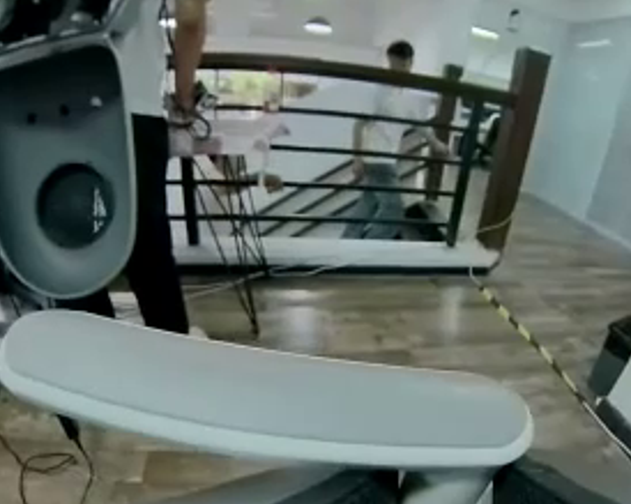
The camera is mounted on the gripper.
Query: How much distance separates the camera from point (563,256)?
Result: 211.3 centimetres.
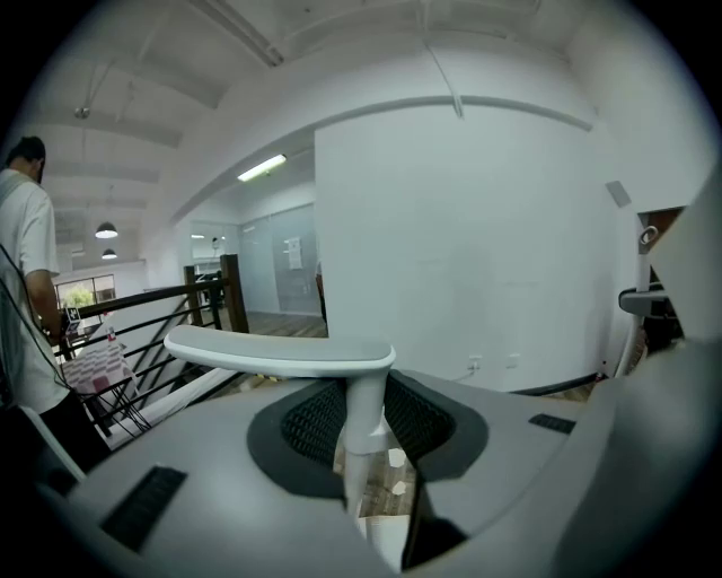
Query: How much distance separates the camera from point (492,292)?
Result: 86.7 centimetres.
